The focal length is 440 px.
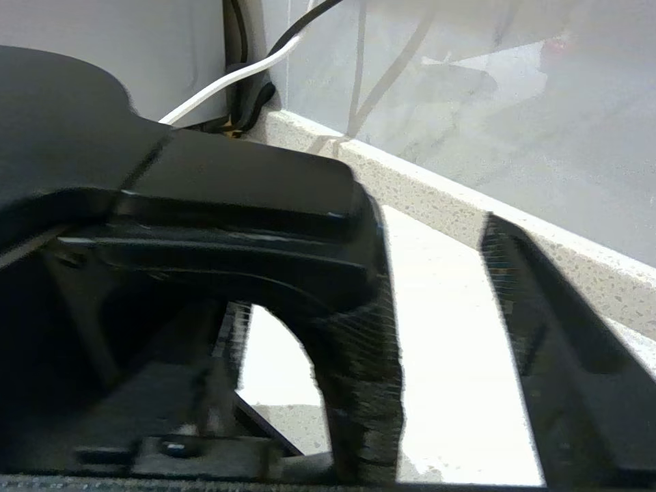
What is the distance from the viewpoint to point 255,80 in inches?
19.81

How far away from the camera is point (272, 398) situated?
0.259m

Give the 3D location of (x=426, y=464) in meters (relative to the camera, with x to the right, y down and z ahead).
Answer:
(0.048, 0.109, 0.215)

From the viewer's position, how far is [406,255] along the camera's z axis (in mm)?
350

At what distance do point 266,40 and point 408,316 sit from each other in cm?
37.4

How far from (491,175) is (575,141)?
0.242 ft

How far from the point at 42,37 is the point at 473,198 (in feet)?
1.250

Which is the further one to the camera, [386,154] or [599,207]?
[386,154]

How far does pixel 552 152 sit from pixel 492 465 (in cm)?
23.5

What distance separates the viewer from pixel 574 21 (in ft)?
0.946

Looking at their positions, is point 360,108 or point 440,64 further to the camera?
point 360,108

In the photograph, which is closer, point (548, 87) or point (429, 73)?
point (548, 87)

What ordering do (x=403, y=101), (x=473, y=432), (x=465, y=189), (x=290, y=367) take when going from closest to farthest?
(x=473, y=432) → (x=290, y=367) → (x=465, y=189) → (x=403, y=101)

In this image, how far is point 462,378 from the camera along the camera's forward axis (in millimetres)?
260

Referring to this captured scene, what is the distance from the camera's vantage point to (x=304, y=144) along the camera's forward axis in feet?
1.621

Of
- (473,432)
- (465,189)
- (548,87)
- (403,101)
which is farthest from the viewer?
(403,101)

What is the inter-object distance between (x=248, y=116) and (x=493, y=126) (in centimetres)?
28.9

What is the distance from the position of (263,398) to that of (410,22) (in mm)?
322

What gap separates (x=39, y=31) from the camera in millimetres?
366

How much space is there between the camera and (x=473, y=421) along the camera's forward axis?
0.780 feet

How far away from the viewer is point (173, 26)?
0.462 m

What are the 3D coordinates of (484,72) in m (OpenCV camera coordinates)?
(0.124, -0.139, 0.345)

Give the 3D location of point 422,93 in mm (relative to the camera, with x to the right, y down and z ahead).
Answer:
(84, -138, 393)
